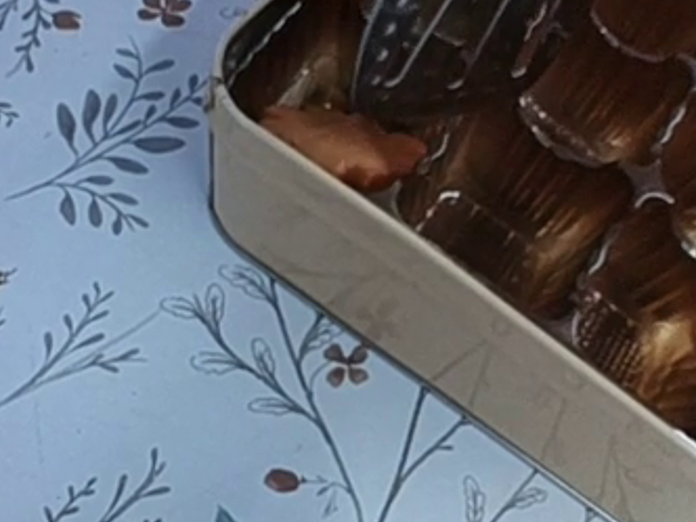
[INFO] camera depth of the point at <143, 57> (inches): 7.9
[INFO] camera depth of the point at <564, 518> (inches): 6.7
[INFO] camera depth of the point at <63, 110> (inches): 7.5
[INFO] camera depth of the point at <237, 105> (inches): 5.7
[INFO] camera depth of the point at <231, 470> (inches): 6.4
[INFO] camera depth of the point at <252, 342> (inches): 6.9
